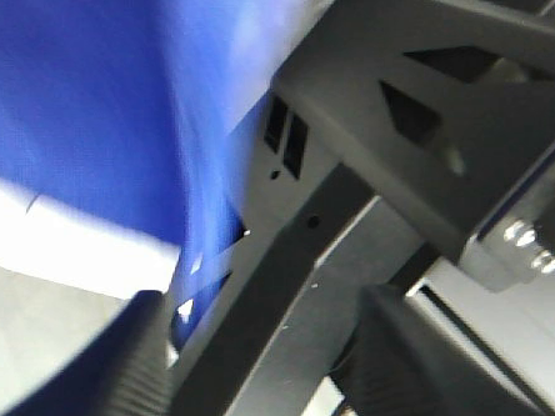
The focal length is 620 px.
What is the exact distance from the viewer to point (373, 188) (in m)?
0.268

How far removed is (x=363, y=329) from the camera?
0.116m

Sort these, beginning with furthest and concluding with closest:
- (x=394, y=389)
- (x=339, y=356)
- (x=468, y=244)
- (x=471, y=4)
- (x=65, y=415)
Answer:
(x=339, y=356) > (x=471, y=4) > (x=468, y=244) > (x=394, y=389) > (x=65, y=415)

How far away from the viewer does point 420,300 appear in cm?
37.3

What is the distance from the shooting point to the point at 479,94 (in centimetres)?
23.6

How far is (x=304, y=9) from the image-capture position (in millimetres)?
349

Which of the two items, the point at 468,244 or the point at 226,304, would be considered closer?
the point at 468,244

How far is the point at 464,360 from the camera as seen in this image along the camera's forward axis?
0.093m

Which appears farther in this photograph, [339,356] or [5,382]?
[5,382]

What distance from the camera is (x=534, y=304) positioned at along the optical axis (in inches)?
12.15

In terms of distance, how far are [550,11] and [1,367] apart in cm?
73.8

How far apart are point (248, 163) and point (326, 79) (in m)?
0.074

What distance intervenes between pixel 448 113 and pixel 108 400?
0.644ft

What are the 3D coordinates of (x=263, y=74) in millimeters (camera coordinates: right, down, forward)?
(-9, -80, 365)

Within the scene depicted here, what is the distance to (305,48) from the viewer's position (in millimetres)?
354

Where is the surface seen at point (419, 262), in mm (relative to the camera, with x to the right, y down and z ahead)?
(76, 29, 337)

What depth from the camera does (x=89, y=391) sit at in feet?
0.267

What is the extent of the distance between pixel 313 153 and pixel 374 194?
0.052 meters

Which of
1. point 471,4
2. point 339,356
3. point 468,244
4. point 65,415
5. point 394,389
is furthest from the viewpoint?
point 339,356

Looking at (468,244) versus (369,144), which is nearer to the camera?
(468,244)

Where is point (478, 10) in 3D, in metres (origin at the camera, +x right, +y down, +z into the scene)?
(0.085, -0.083, 0.260)

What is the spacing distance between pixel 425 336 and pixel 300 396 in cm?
24.5

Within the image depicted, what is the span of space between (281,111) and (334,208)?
0.300ft
